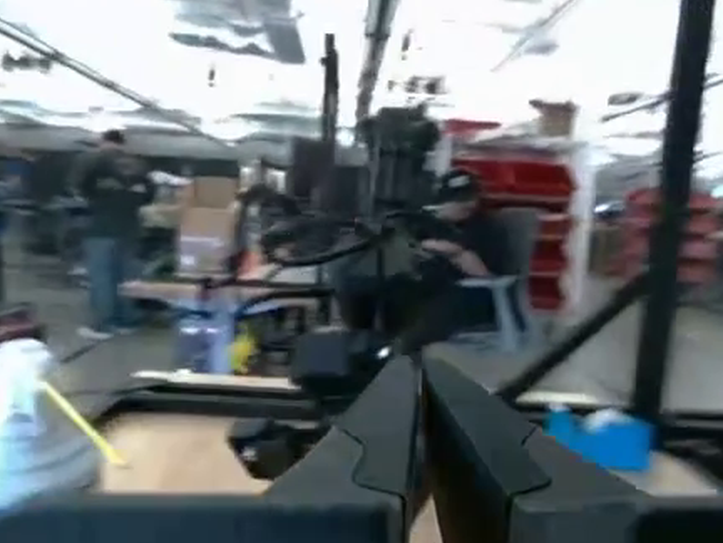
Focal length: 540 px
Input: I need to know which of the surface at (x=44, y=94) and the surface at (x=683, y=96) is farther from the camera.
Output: the surface at (x=44, y=94)
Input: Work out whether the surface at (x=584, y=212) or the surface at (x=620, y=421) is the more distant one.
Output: the surface at (x=584, y=212)
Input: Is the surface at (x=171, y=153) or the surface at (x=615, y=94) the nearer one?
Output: the surface at (x=615, y=94)
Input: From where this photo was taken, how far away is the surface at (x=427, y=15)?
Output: 13.4 ft
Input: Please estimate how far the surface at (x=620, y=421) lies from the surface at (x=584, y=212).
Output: 12.5 ft
